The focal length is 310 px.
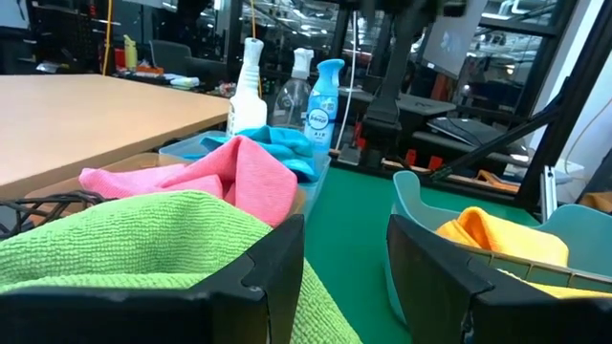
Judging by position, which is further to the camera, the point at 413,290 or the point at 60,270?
the point at 60,270

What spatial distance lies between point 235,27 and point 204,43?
1.393 feet

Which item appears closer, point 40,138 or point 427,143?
point 40,138

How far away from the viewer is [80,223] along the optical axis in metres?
0.136

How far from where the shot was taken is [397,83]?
67.5 cm

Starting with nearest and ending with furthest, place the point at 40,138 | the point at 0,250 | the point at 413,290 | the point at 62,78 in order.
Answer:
the point at 413,290
the point at 0,250
the point at 40,138
the point at 62,78

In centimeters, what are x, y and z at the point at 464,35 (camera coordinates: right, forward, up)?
(62.5, 123.3, 56.1)

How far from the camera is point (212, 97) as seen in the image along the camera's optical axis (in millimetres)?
1296

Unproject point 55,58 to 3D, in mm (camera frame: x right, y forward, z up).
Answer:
(-1745, 2112, 805)

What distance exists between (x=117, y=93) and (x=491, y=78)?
369.2 cm

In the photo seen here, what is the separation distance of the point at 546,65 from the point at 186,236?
13.241ft

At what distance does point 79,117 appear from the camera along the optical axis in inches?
29.45

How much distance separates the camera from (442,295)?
0.066 m

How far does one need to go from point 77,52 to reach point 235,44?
158.3 centimetres

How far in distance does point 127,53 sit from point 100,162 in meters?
2.391

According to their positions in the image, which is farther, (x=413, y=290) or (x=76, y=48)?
(x=76, y=48)

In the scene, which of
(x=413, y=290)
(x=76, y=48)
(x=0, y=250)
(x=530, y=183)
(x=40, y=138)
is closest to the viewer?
(x=413, y=290)

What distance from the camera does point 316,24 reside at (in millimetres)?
3310

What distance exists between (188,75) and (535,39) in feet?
11.273

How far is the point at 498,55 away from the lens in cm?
336.6

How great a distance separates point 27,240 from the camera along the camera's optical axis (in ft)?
0.403

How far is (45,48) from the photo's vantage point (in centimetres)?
210.0

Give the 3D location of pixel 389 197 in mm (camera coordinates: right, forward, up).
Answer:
(167, 638, -45)
